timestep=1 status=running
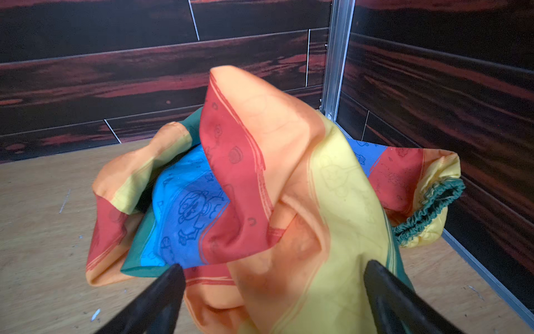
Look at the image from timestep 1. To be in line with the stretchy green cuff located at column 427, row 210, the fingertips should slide 0.138 meters to the right.
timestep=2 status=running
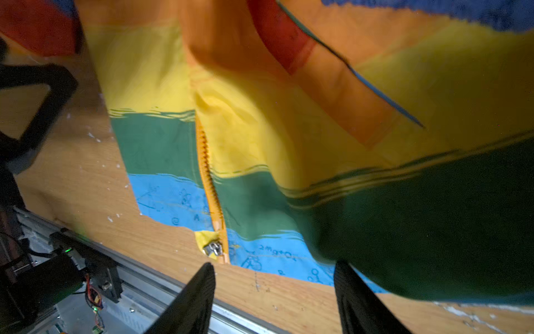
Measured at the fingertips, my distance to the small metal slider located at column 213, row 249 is 0.097 meters.
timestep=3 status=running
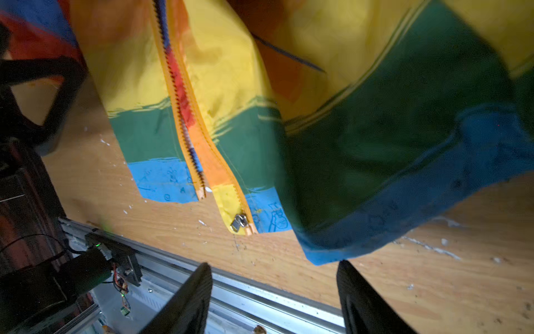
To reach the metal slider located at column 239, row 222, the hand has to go left.
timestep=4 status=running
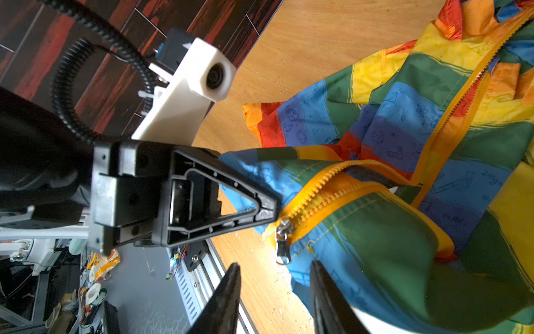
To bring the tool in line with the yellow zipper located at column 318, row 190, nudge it right.
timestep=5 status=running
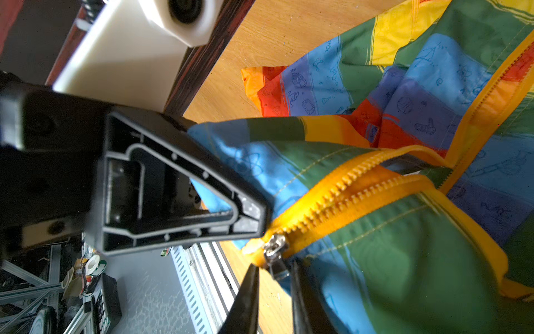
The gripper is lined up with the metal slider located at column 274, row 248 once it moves 0.002 meters to the right and 0.021 meters up.
